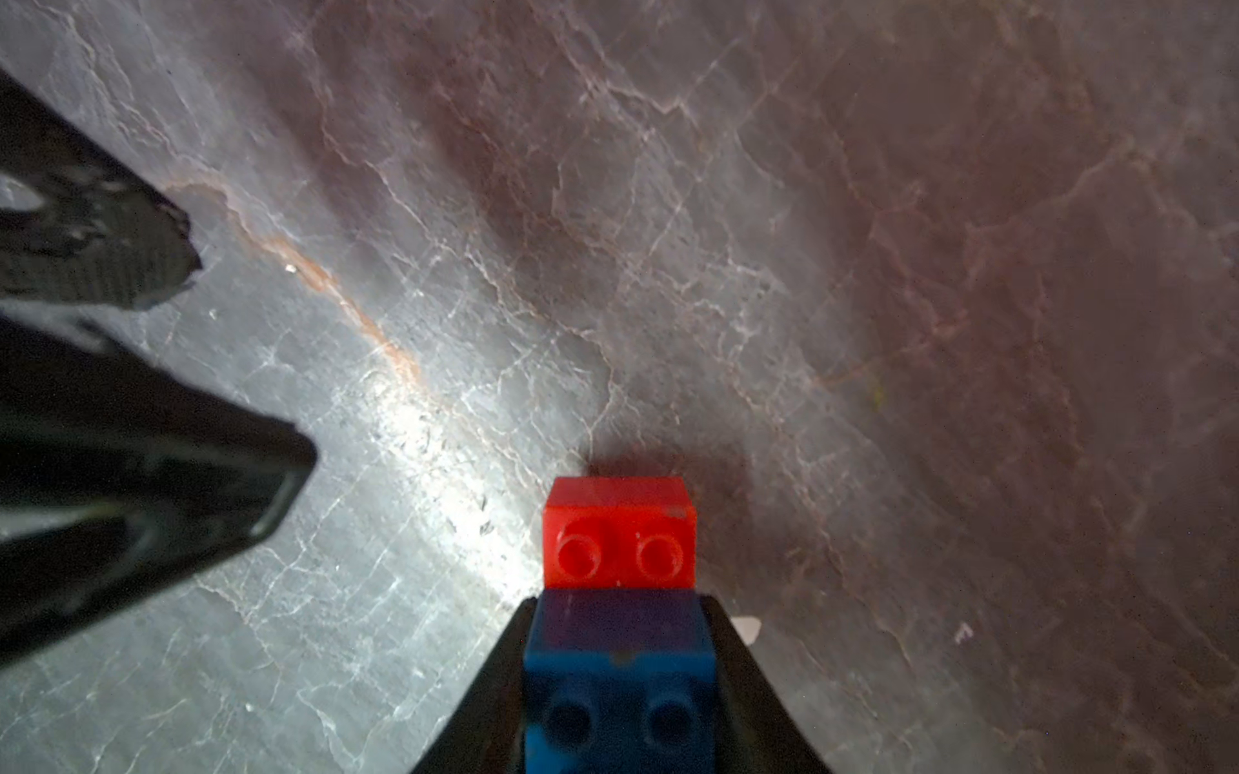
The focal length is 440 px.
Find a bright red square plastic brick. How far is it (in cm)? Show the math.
Pixel: (620, 533)
Edges: (543, 533), (695, 533)
Size in pixels = 695 - 543 = 152 px
Physical size: about 3.2 cm
Depth = focal length * physical size / size in pixels = 440 * 3.2 / 152 = 9.3 cm
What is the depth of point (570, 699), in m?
0.071
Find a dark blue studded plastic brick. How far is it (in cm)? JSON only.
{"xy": [617, 669], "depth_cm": 7.3}
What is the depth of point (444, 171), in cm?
11.4
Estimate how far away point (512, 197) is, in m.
0.114
